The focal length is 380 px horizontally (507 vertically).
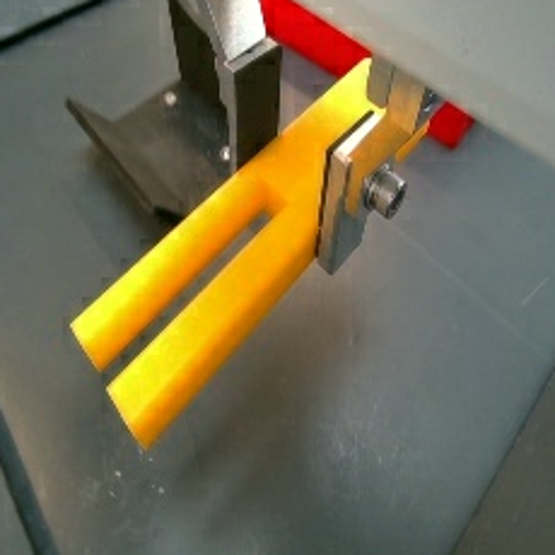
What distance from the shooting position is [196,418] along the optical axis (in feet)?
0.676

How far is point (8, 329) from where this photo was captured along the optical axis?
23.1 cm

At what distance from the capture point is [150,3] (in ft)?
1.393

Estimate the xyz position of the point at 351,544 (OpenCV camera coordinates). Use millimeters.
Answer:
(35, 95, 178)

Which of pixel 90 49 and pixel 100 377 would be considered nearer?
pixel 100 377

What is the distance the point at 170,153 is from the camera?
0.968ft

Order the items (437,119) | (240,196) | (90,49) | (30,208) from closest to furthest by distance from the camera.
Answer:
(240,196)
(30,208)
(437,119)
(90,49)

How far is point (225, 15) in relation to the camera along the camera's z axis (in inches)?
4.71

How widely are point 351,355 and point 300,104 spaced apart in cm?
18.7

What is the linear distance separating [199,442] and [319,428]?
2.55 inches

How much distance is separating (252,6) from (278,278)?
68 millimetres

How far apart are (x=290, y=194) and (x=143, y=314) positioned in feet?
0.196

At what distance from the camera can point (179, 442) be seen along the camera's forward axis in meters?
0.200

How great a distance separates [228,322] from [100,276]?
0.558 feet

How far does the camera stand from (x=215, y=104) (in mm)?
314

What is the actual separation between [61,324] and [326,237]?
0.623 ft

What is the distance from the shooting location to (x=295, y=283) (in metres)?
0.247

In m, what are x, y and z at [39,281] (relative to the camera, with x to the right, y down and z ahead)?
(-0.160, 0.002, 0.248)

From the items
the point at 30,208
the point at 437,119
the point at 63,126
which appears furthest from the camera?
the point at 63,126

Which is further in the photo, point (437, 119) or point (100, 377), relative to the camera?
point (437, 119)

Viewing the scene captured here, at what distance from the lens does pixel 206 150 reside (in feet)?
0.972

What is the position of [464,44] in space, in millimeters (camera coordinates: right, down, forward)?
(28, -26, 57)

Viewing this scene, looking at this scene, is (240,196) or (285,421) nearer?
(240,196)
